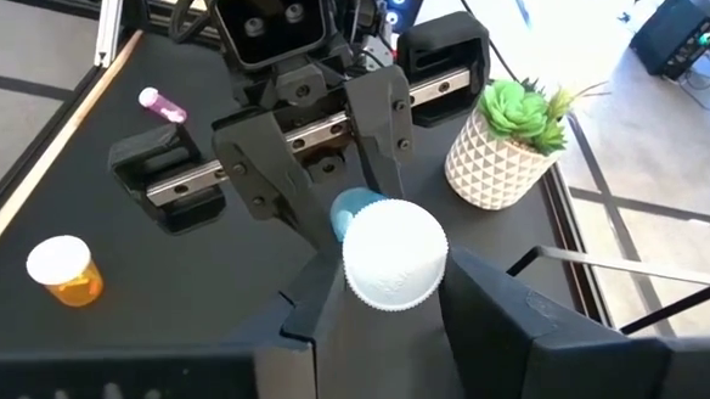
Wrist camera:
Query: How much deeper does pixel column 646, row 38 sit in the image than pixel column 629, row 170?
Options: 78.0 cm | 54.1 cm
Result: 78.0 cm
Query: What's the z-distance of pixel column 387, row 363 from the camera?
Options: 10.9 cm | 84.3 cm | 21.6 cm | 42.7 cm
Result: 42.7 cm
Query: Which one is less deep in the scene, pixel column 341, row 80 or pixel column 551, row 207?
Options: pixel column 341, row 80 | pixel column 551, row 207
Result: pixel column 341, row 80
